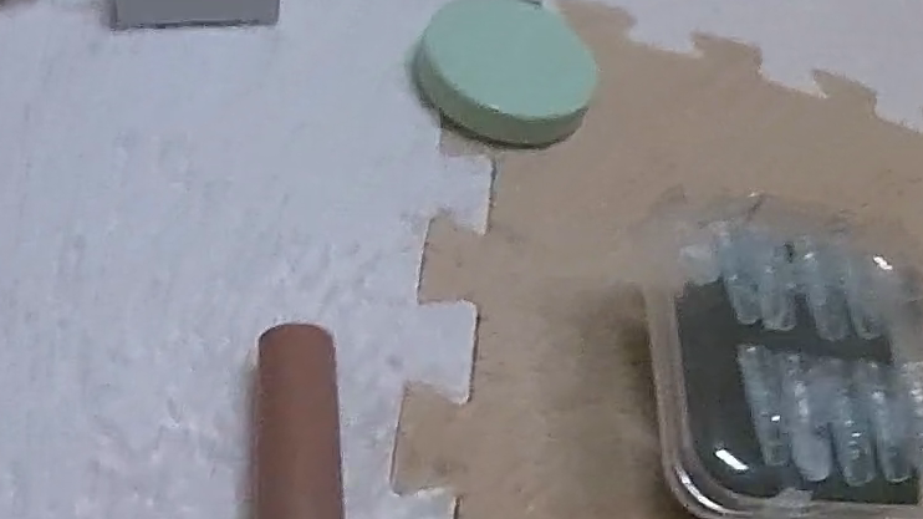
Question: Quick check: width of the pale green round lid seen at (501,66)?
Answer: 0.049m

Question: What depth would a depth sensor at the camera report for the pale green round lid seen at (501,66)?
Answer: 0.239m

